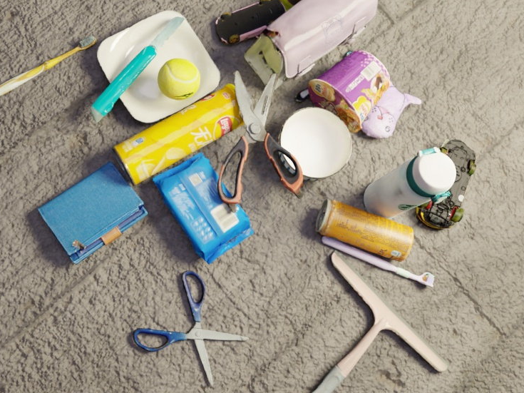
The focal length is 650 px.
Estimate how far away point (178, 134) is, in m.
0.98
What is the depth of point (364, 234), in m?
1.00
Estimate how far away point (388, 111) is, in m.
1.08
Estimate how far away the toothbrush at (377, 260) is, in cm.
103.6
